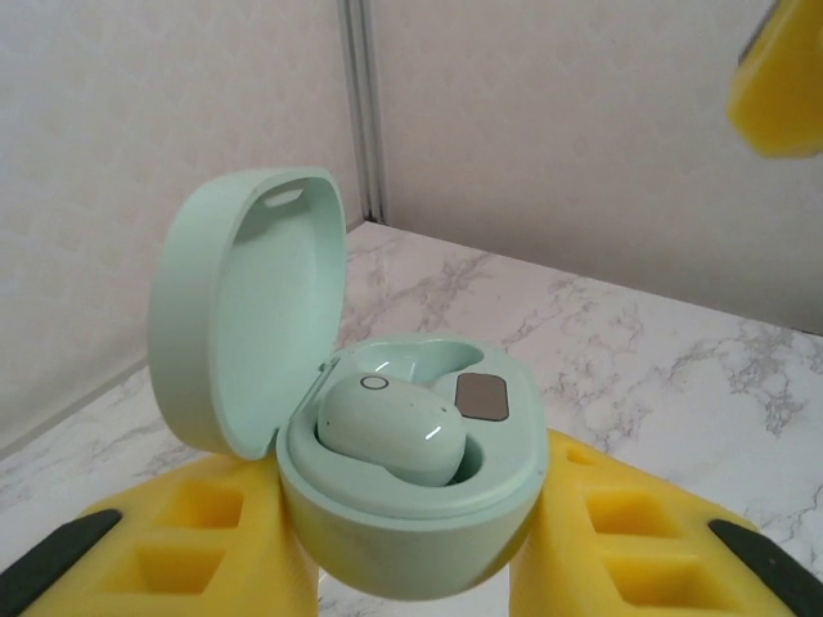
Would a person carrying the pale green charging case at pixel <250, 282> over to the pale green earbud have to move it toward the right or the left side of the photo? Right
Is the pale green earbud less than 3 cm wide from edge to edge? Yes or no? Yes
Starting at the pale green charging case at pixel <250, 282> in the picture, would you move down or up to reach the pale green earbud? Down
